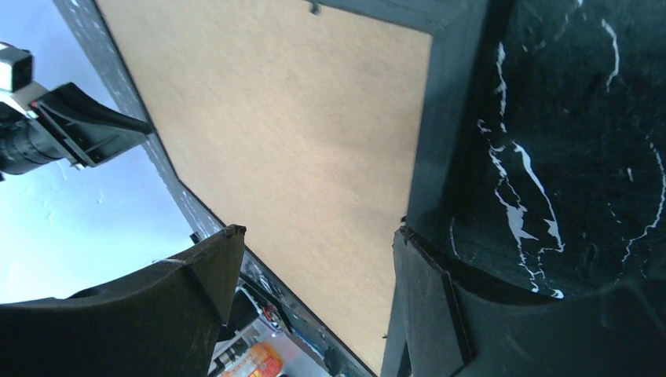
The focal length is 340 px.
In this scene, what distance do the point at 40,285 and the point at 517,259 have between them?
0.844 metres

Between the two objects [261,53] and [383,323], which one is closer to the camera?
[261,53]

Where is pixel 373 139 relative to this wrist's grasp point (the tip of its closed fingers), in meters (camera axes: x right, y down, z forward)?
(0.026, -0.041, 0.003)

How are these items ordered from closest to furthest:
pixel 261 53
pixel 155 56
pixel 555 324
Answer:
1. pixel 555 324
2. pixel 261 53
3. pixel 155 56

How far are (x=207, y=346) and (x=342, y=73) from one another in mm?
115

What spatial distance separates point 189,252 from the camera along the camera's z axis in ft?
0.354

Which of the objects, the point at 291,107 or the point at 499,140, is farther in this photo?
the point at 291,107

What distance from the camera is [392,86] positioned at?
0.128 m

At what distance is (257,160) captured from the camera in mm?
261

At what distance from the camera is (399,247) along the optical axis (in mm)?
134

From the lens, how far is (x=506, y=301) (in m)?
0.064

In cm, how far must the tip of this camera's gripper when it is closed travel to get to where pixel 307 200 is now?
8.6

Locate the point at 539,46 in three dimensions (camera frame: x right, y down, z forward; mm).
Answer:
(58, -41, 94)

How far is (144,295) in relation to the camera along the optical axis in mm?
72

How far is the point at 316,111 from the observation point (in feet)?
0.566

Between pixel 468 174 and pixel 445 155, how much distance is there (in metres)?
0.017

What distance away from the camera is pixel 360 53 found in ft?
0.432

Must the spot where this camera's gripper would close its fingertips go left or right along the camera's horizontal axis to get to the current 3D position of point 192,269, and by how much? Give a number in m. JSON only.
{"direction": "left", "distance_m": 0.031}

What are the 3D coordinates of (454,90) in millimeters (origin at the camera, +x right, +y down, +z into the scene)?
(39, -33, 110)

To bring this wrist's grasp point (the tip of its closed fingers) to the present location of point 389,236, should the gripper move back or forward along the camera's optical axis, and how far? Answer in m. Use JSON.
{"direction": "forward", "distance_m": 0.032}

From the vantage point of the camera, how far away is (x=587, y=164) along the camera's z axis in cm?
10.1

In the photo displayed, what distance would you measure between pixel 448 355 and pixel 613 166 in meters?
0.072

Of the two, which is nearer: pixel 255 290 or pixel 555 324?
pixel 555 324

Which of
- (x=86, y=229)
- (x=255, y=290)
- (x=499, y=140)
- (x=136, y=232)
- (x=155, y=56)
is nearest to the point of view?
(x=499, y=140)

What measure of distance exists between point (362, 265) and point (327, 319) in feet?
0.464

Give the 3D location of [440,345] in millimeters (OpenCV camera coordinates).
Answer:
(27, 39, 86)

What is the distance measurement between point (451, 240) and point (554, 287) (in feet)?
0.148
